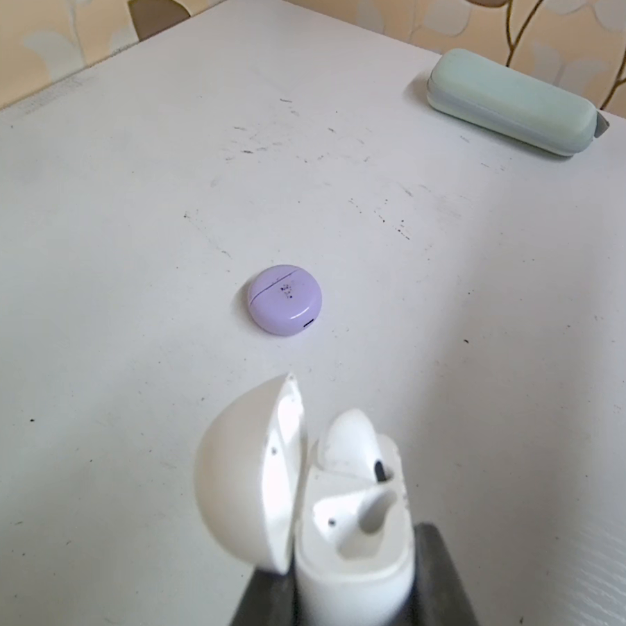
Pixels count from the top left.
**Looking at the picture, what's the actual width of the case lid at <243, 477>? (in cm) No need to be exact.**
Roughly 2 cm.

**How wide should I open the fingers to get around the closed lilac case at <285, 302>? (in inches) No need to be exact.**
Roughly 2 in.

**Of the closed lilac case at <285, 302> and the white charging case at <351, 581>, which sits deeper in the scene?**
The closed lilac case.

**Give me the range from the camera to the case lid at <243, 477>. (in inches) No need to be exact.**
Roughly 3 in.

